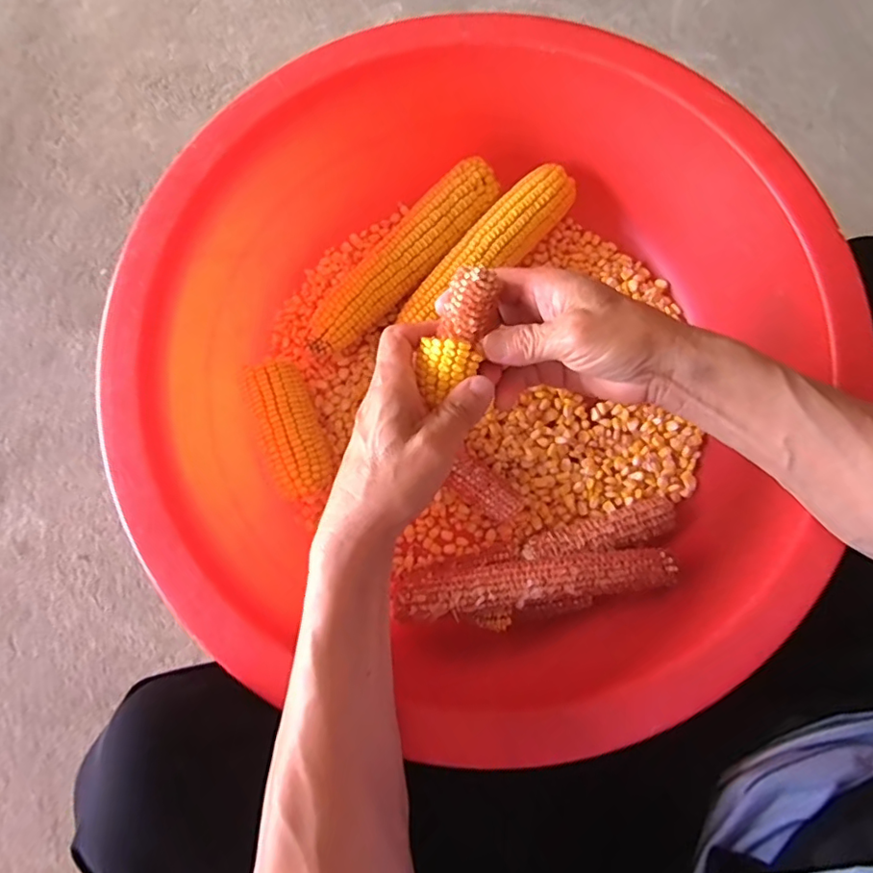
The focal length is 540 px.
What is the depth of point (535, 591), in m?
0.393
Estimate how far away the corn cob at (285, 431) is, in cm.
46.5
